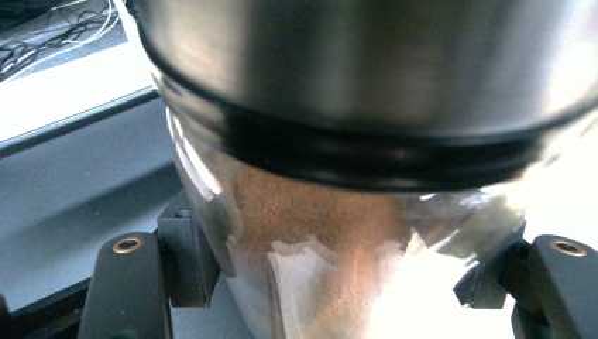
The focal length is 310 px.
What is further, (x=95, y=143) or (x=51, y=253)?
(x=95, y=143)

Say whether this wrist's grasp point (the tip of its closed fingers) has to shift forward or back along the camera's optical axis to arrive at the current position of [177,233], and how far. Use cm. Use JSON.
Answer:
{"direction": "back", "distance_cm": 4.1}

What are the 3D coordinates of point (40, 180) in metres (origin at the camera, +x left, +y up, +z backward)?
(0.154, -0.006, -0.180)

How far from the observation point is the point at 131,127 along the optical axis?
0.205m

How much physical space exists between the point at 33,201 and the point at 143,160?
2.41 inches

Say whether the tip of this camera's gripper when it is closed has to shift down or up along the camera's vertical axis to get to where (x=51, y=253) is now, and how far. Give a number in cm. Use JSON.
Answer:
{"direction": "down", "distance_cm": 3.4}

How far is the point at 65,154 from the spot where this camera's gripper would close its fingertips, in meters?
0.177

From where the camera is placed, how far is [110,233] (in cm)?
15.5

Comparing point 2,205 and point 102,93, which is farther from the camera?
point 102,93

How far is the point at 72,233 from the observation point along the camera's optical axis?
15.6 centimetres

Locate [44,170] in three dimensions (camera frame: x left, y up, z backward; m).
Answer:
(0.155, 0.000, -0.185)

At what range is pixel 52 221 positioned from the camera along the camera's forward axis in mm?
161

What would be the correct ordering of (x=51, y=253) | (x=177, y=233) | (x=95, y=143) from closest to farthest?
(x=177, y=233)
(x=51, y=253)
(x=95, y=143)

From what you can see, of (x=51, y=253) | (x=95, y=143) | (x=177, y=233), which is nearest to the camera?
(x=177, y=233)

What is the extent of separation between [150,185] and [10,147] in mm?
104

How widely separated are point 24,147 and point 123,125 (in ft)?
0.203

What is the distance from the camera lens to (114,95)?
229mm

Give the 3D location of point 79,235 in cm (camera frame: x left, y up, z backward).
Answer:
(11.2, -3.3, -15.5)

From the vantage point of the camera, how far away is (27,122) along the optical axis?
0.212 meters

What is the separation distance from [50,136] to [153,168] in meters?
0.084

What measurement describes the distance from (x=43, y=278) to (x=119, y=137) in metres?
0.092

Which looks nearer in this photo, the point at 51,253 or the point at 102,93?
the point at 51,253

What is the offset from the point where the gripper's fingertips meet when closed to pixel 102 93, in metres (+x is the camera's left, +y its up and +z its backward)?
(0.160, 0.065, -0.118)

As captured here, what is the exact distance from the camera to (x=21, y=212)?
0.544ft

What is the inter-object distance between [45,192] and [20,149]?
50 mm

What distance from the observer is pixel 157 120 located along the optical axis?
0.209 meters

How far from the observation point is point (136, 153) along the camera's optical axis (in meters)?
0.190
